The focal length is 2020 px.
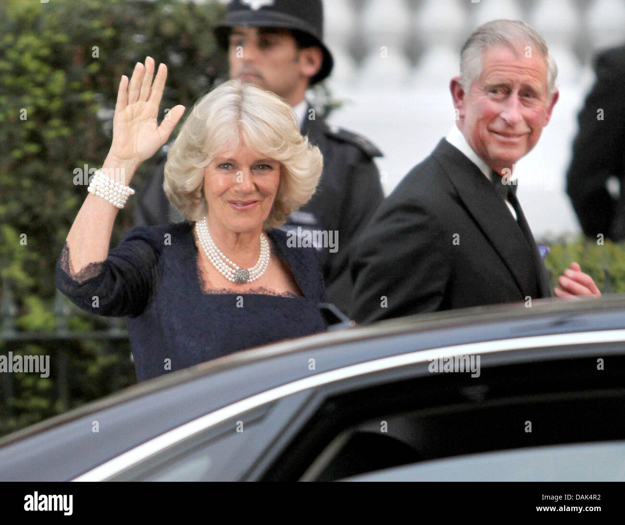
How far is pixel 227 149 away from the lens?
5156mm

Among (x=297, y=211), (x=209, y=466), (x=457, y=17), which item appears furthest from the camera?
(x=457, y=17)

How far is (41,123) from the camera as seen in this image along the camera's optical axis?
1022 centimetres

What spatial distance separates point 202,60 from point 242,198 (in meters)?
5.16

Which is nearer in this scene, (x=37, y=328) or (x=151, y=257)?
(x=151, y=257)

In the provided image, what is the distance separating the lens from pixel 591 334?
323 centimetres

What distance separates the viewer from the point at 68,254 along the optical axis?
15.6 ft

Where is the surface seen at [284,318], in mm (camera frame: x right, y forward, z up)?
(-71, 5125, -143)

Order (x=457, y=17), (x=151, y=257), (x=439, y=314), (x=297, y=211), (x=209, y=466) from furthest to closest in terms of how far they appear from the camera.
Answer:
(x=457, y=17)
(x=297, y=211)
(x=151, y=257)
(x=439, y=314)
(x=209, y=466)

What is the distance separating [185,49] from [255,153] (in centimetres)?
515

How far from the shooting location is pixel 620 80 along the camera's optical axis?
31.9 feet

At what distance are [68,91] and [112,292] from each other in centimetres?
562

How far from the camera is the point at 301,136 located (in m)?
5.48

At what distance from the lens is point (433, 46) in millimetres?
15055

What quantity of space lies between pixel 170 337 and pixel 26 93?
18.1ft

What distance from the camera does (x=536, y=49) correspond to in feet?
18.3

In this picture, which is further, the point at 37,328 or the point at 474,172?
the point at 37,328

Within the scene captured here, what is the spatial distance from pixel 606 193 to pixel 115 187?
17.1ft

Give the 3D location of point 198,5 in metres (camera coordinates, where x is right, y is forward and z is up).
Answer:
(-0.58, 10.32, 1.32)

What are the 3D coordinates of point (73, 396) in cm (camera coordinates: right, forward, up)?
(-122, 1030, -69)

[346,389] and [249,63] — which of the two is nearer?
[346,389]

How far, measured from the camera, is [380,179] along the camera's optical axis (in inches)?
309

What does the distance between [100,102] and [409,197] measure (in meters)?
5.12
